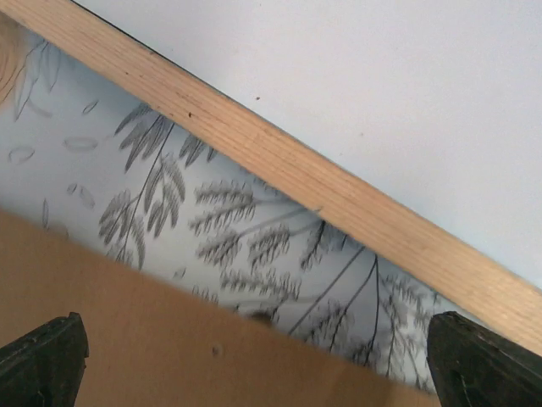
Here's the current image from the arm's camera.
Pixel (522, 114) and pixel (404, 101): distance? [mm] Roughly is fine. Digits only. 34
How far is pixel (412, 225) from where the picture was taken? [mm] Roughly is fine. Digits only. 100
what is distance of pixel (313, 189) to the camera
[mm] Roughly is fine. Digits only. 103
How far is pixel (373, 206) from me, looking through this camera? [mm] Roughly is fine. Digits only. 101
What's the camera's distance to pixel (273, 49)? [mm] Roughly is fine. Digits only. 120
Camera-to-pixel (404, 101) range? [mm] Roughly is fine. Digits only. 115
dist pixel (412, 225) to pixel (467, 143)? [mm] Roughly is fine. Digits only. 34
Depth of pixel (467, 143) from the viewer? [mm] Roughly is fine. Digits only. 113
